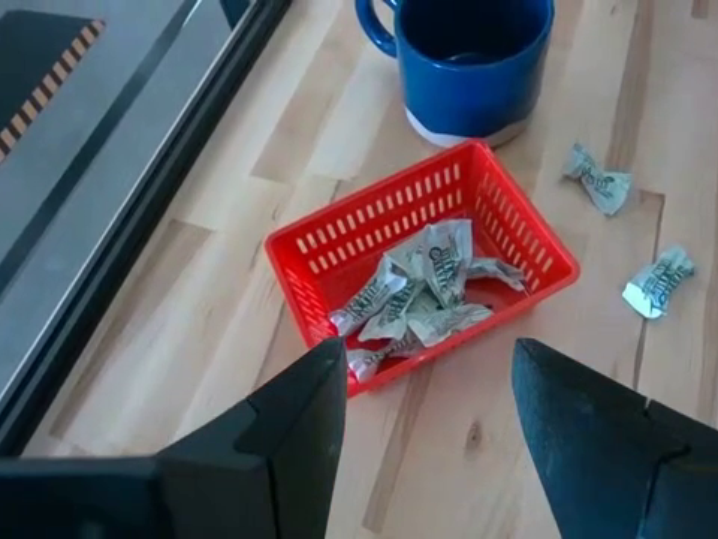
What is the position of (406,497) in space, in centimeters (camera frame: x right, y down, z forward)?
(2.7, 13.1, 27.5)

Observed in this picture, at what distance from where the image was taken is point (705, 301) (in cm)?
29.0

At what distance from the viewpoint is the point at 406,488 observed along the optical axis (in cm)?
27.7

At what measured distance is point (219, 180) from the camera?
0.401 meters

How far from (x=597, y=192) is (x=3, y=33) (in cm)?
247.1

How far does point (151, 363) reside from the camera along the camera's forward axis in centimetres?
34.1

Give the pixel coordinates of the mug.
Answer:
(471, 62)

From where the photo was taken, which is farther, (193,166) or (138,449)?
(193,166)

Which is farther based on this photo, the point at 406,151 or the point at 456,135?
the point at 406,151

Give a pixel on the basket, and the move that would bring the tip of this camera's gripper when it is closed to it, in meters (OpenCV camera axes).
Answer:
[421, 265], offset (0.024, -0.022, 0.201)

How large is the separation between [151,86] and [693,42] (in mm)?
1764

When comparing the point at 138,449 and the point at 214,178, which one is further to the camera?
the point at 214,178

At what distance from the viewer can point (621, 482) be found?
63mm

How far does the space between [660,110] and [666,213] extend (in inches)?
3.65

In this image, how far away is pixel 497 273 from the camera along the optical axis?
304 millimetres

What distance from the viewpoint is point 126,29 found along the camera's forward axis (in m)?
1.919

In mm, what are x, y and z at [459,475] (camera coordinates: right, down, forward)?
(58, 119, 275)

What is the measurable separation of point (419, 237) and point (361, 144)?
0.119 m

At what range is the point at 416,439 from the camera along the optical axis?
0.288m
